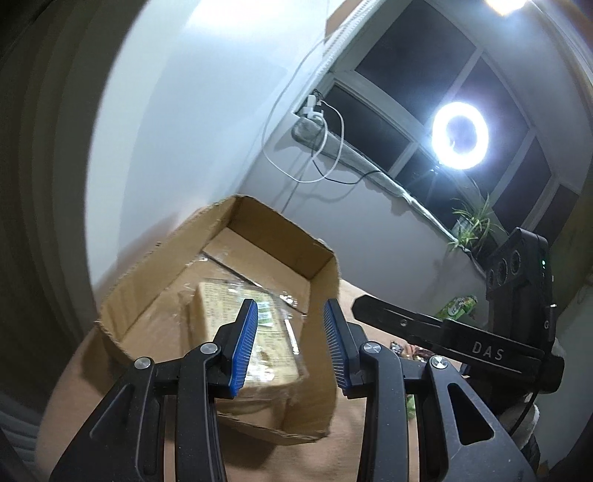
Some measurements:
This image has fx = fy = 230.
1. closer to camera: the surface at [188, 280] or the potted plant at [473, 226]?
surface at [188, 280]
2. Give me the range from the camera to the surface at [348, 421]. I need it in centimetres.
18.6
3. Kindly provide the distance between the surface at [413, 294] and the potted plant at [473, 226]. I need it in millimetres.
411
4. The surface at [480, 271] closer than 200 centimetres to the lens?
Yes.
